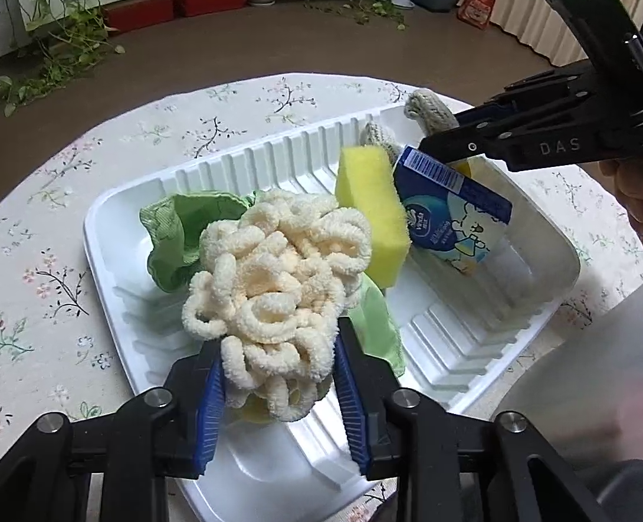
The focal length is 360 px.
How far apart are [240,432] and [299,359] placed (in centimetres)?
8.1

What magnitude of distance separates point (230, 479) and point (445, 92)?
1550mm

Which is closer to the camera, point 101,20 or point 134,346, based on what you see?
point 134,346

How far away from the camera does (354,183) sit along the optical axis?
0.186 meters

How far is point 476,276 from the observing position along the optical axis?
22.9 centimetres

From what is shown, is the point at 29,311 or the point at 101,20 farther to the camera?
the point at 101,20

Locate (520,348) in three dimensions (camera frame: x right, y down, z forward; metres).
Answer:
(0.106, 0.047, 0.169)

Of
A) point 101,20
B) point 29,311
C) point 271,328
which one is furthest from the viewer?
point 101,20

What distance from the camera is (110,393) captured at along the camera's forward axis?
0.150m

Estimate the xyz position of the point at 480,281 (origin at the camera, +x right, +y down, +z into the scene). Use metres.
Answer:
(0.107, 0.014, 0.227)

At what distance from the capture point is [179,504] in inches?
5.06

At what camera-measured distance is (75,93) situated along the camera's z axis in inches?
38.90

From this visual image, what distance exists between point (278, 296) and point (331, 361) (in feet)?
0.080

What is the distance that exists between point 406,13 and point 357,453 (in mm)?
2530

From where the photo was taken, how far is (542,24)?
1917 millimetres

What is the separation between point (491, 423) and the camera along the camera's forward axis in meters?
0.076

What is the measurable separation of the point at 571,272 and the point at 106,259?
0.287 m

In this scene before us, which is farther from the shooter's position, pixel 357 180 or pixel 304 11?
pixel 304 11

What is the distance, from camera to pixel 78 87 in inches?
39.73

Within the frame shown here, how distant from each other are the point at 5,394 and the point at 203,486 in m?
0.125

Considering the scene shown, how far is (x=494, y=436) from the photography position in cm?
7.0

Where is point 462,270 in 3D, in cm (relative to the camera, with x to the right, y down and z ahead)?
(9.2, 0.7, 22.5)

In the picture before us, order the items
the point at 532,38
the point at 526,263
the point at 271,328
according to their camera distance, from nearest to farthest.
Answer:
the point at 271,328
the point at 526,263
the point at 532,38
